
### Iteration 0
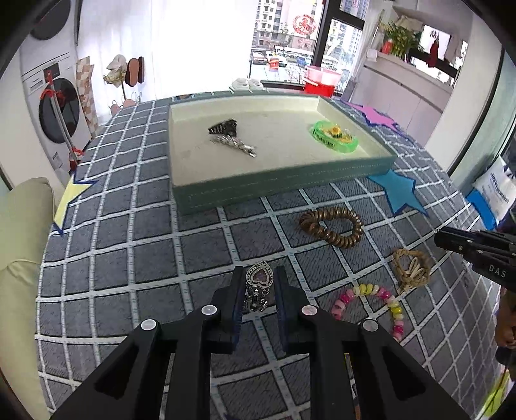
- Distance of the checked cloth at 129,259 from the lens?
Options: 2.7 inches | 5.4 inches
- 5.4 inches
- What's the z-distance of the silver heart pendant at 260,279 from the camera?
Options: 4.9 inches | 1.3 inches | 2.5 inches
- 4.9 inches
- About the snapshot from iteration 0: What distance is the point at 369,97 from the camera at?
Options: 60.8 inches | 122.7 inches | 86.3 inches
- 60.8 inches
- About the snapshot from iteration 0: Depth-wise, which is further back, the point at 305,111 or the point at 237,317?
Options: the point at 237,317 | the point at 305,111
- the point at 305,111

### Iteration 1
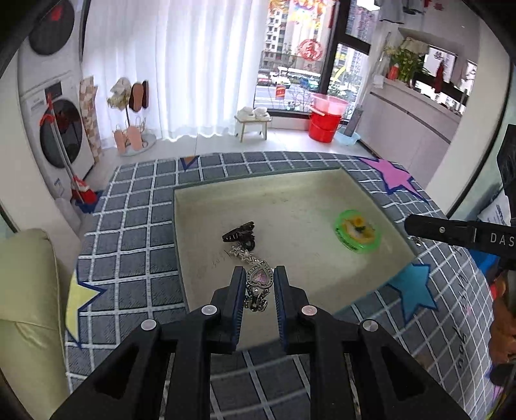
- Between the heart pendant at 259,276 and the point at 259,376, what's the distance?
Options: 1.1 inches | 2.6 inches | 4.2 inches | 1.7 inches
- 4.2 inches
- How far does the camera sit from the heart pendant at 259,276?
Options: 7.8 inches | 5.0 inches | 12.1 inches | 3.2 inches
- 5.0 inches

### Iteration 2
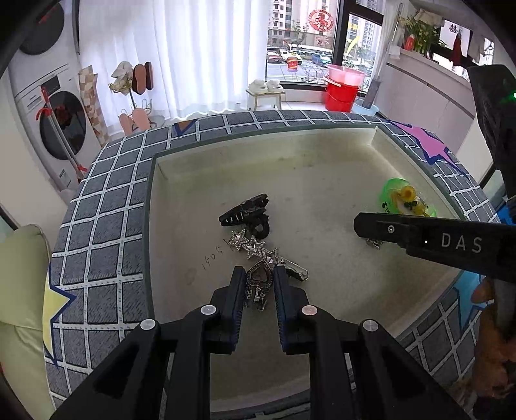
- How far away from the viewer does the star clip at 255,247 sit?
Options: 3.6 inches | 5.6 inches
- 5.6 inches
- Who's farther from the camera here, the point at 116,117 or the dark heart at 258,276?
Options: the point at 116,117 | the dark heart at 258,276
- the point at 116,117

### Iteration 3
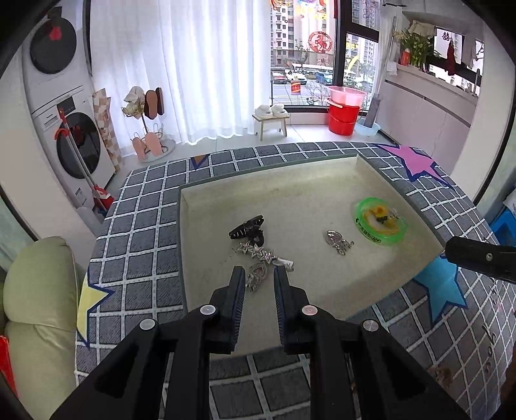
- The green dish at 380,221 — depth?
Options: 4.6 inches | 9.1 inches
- 9.1 inches
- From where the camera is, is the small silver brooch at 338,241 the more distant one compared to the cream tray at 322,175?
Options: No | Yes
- No
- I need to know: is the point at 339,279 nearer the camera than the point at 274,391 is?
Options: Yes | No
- No
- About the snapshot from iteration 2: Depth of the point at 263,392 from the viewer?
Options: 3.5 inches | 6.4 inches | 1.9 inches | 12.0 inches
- 3.5 inches
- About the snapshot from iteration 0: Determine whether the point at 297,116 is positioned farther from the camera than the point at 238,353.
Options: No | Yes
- Yes
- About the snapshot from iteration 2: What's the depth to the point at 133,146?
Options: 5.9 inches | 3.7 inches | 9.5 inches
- 9.5 inches
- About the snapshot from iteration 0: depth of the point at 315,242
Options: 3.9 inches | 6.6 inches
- 6.6 inches
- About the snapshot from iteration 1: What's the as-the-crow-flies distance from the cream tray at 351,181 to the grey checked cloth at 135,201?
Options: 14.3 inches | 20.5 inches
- 14.3 inches
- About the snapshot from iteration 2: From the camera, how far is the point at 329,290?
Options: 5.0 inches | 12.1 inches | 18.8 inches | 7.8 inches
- 5.0 inches
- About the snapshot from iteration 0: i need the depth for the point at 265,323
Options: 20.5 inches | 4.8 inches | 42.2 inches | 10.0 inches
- 4.8 inches
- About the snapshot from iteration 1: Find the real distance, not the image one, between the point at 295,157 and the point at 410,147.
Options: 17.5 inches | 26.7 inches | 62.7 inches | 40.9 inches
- 62.7 inches
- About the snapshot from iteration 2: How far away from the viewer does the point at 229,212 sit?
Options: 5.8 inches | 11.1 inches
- 5.8 inches
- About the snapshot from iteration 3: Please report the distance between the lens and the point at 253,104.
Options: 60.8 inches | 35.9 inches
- 60.8 inches
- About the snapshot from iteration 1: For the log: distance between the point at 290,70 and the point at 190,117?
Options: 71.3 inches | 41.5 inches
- 41.5 inches
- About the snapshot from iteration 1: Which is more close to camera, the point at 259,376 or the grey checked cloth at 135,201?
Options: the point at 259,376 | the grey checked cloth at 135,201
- the point at 259,376
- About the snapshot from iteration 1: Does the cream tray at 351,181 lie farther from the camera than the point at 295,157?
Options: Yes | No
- No
